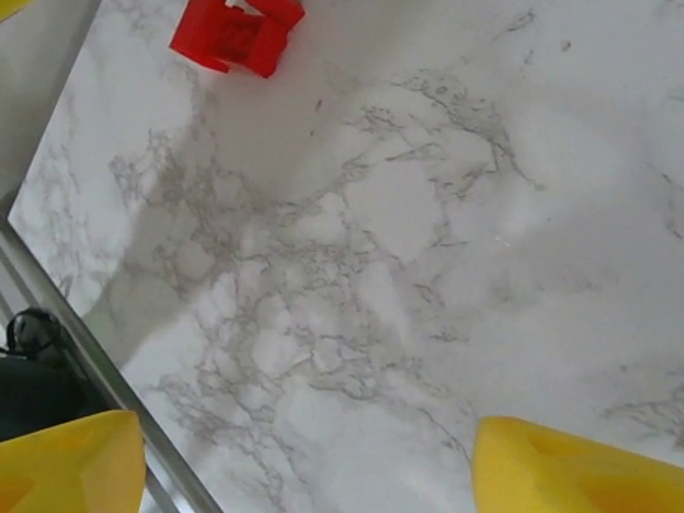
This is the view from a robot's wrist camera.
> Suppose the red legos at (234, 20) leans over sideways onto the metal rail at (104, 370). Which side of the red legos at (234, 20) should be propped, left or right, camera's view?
Left
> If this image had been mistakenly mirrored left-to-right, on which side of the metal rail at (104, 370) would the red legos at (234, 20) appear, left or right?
Left
